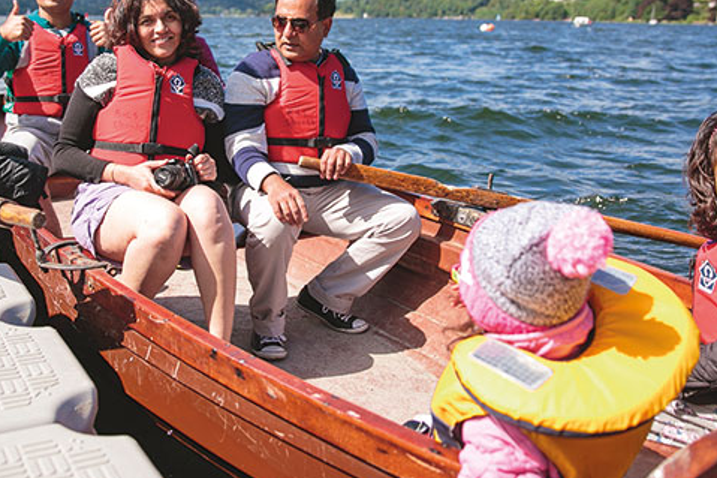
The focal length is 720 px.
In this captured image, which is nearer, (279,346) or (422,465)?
(422,465)

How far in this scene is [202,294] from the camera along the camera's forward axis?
308 cm

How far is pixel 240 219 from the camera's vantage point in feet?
11.7

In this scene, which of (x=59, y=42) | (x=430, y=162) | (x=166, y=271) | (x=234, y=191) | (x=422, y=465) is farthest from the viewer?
(x=430, y=162)

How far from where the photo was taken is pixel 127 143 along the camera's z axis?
3215mm

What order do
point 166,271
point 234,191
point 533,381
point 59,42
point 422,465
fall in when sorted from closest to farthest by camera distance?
point 533,381 → point 422,465 → point 166,271 → point 234,191 → point 59,42

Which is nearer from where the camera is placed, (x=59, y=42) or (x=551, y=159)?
(x=59, y=42)

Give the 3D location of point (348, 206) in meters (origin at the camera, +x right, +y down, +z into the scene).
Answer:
(-0.06, -0.17, 3.72)

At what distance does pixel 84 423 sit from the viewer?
7.58 ft

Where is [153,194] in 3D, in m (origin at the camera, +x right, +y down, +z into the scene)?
(-0.89, -0.20, 3.05)

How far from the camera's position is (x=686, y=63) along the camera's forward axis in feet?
91.9

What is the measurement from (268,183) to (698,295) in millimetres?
1848

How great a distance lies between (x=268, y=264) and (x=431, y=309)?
1088 millimetres

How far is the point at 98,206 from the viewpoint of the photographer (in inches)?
123

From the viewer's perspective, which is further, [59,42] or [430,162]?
[430,162]

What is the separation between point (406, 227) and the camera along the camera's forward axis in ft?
12.1

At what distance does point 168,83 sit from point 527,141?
9.69m

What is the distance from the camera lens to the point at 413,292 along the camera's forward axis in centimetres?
414

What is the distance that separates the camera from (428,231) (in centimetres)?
422

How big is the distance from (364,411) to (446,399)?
441 mm

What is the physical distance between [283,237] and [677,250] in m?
5.01

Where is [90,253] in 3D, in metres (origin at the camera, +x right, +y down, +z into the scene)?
(-1.27, 0.07, 3.32)

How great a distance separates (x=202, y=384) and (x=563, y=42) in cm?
4645
